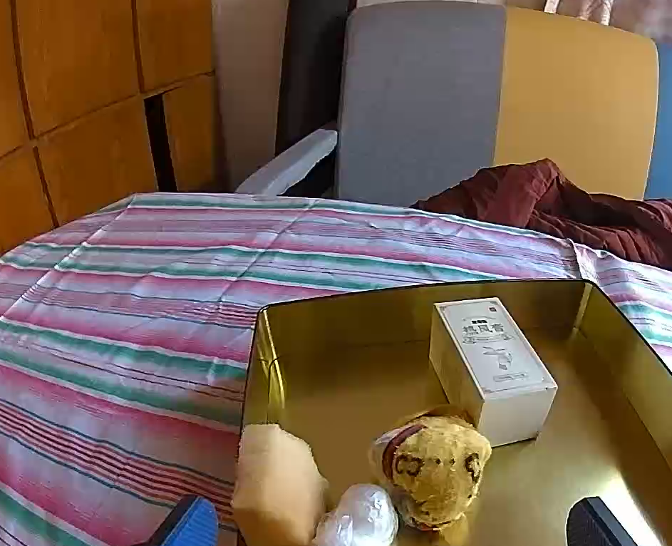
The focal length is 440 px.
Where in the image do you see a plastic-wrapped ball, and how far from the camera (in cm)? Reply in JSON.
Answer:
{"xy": [353, 544], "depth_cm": 17.0}

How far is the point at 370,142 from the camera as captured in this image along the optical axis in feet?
3.441

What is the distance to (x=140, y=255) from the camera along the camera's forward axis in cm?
54.0

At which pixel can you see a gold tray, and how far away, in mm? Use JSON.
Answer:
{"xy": [644, 363], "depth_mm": 254}

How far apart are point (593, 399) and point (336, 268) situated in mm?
282

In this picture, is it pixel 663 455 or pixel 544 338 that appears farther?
pixel 544 338

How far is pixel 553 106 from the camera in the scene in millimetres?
874

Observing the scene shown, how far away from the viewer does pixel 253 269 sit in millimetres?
472

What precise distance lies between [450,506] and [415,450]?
0.113 ft

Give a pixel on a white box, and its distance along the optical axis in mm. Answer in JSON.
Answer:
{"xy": [492, 363], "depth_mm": 253}

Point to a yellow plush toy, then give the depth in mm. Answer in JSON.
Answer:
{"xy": [436, 467], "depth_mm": 193}

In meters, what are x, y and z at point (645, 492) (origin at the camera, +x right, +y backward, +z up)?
(0.202, -0.207, -0.134)

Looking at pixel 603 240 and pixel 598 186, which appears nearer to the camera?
pixel 603 240

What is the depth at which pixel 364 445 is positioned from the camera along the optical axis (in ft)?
0.878

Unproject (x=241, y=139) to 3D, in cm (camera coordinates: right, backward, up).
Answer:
(-32.7, -145.0, 46.9)

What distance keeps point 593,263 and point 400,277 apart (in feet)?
0.816

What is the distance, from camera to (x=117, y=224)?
25.41 inches

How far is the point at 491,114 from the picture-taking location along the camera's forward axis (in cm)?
93.1

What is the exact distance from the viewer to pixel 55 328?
1.394 ft

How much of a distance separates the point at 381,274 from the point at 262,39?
116.0cm
